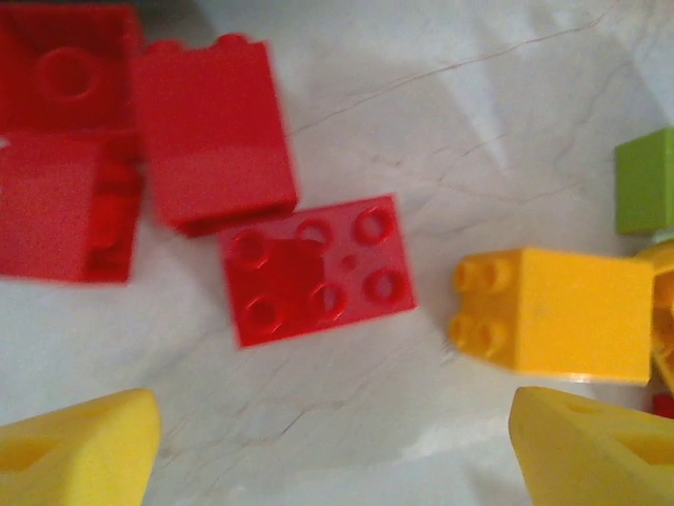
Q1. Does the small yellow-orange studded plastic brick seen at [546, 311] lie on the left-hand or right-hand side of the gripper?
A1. Right.

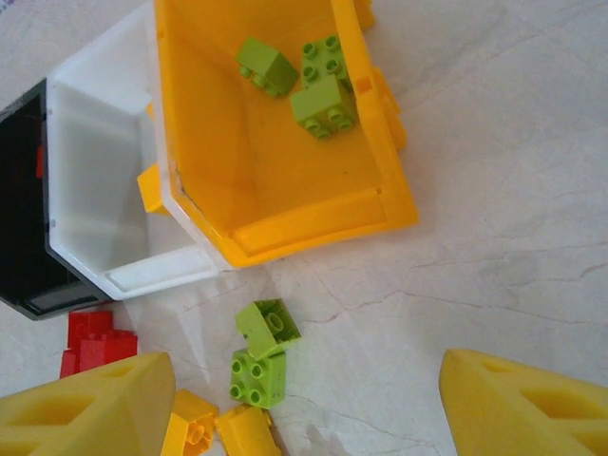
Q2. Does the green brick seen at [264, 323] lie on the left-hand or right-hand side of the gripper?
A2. Left.

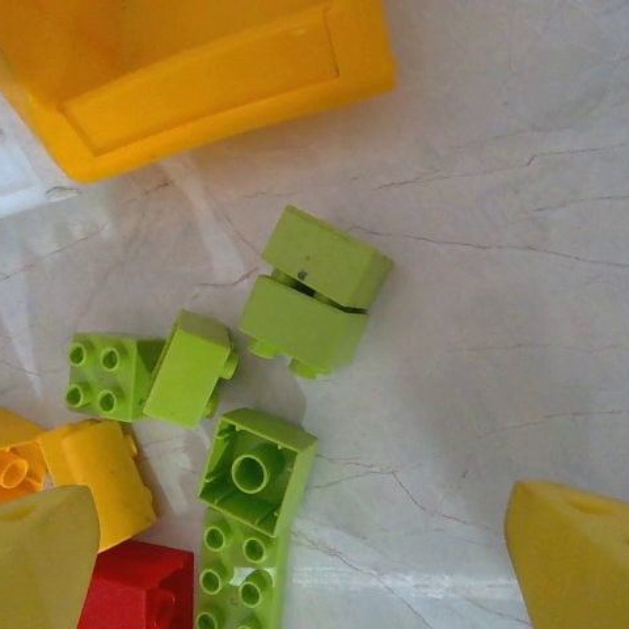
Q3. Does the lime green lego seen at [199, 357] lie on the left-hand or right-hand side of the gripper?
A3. Left.

